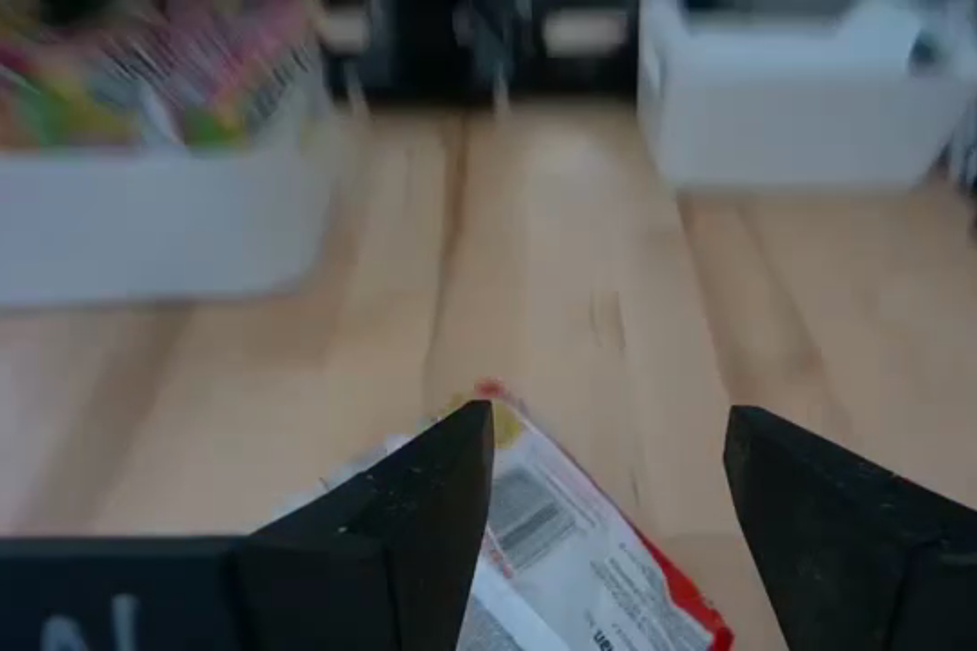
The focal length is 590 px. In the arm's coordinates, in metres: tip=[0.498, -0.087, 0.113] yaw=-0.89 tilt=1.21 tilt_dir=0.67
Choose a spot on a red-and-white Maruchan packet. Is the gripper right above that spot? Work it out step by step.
Red-and-white Maruchan packet: at (561, 545)
Where the gripper would land: (593, 613)
Offset right in the picture ≈ -0.008 m
Offset up in the picture ≈ 0.020 m
Picture right, in the arm's axes = (cos(yaw), sin(yaw)) = (cos(-0.89), sin(-0.89)) = (0.629, -0.777)
Picture up, in the arm's axes = (-sin(yaw), cos(yaw)) = (0.777, 0.629)
Move = offset right × picture right + offset up × picture up = -0.008 × (0.629, -0.777) + 0.020 × (0.777, 0.629) = (0.011, 0.019) m
New position = tip + move = (0.498, -0.087) + (0.011, 0.019) = (0.509, -0.068) m
Distance to move = √(0.011² + 0.019²) = 0.022 m
Lined up (within 0.02 m)? 0.022 ≥ 0.02, so no
